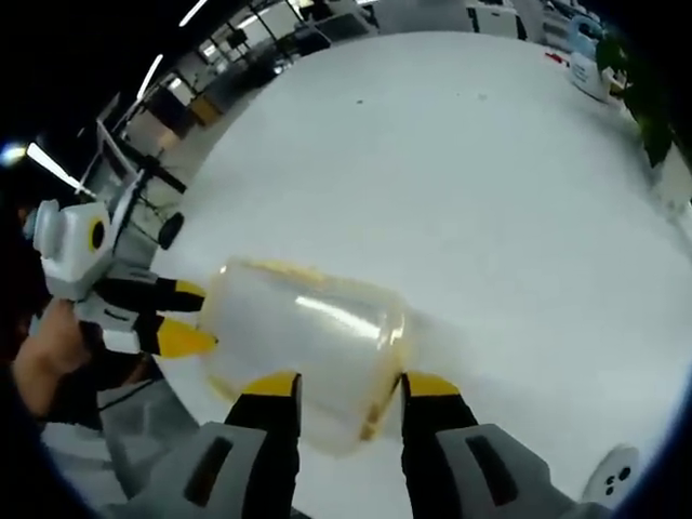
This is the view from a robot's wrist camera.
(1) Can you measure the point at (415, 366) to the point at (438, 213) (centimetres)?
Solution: About 14.5cm.
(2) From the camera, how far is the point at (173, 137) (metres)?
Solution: About 3.526m.
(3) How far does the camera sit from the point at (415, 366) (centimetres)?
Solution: About 17.2cm.
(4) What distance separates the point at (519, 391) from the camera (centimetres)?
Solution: About 12.8cm.
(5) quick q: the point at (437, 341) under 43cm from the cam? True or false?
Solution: True.
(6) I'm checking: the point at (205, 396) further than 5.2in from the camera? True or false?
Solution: True.
